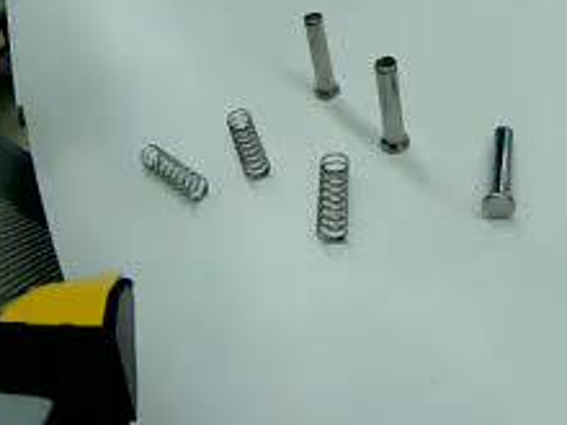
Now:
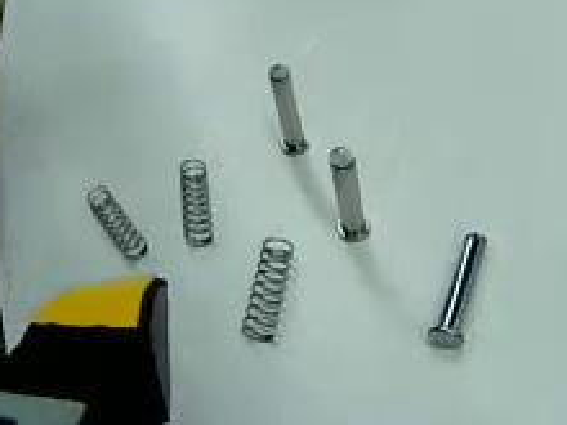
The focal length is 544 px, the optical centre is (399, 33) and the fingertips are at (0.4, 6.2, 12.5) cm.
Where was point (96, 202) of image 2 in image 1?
[150, 159]
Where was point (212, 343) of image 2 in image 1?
[287, 252]
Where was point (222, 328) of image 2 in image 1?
[295, 239]
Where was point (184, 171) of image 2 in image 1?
[231, 122]
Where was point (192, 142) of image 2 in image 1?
[232, 100]
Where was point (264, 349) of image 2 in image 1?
[336, 248]
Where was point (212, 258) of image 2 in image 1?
[272, 187]
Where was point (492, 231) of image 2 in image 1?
[515, 126]
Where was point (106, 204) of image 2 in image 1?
[161, 159]
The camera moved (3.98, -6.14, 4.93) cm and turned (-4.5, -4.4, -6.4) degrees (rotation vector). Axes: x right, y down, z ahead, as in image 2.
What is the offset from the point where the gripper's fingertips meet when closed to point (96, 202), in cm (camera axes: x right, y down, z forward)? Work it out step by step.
Same point in image 1: (150, 159)
Lens distortion: too large to triangulate
Estimated depth ≈ 27.1 cm
Right of the camera ≈ -17.7 cm
Down from the camera ≈ 9.9 cm
Offset = (right, down, depth) - fingertips = (-17.7, 9.9, 27.1) - (0.4, 6.2, 12.5) = (-18.1, 3.7, 14.6) cm
Is that point where the fingertips would close? no
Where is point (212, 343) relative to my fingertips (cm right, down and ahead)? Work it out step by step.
Same point in image 1: (287, 252)
Lens distortion: too large to triangulate
Estimated depth ≈ 21.3 cm
Right of the camera ≈ -8.7 cm
Down from the camera ≈ 14.5 cm
Offset = (right, down, depth) - fingertips = (-8.7, 14.5, 21.3) - (0.4, 6.2, 12.5) = (-9.1, 8.3, 8.8) cm
Is that point where the fingertips would close? no
